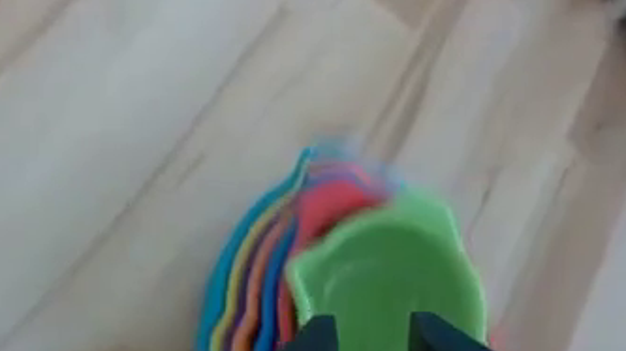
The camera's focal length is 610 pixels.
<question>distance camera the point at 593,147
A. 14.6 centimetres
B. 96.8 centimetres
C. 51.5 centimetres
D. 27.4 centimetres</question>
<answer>D</answer>
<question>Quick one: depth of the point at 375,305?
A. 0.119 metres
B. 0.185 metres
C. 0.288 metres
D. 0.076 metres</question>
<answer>B</answer>
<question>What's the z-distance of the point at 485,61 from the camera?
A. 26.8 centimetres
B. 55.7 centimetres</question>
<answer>A</answer>
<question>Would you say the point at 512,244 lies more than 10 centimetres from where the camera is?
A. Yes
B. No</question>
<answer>A</answer>
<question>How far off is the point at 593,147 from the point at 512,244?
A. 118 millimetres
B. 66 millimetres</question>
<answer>B</answer>
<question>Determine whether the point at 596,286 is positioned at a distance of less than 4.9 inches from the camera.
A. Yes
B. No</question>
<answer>B</answer>
